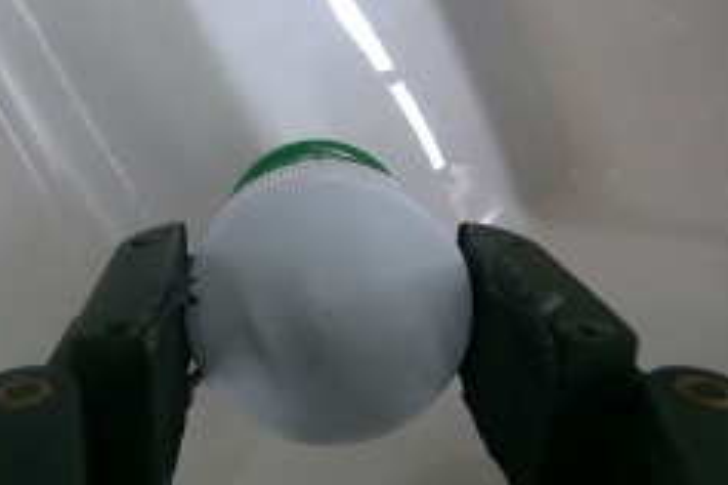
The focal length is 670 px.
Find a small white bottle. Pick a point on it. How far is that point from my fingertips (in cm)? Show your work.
Where the fingertips would meet: pixel (322, 280), depth ~ 11.2 cm
Small white bottle: pixel (327, 320), depth ~ 9.1 cm
Ahead = object depth - fingertip depth = 9.1 - 11.2 = -2.1 cm
Right of the fingertips ~ -0.1 cm
Down from the fingertips ~ 0.4 cm
Distance = sqrt(ahead**2 + right**2 + down**2) = sqrt((-2.1)**2 + (-0.1)**2 + 0.4**2) = 2.1 cm
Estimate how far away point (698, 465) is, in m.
0.059
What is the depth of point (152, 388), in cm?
7.5
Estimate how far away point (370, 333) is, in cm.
9.1
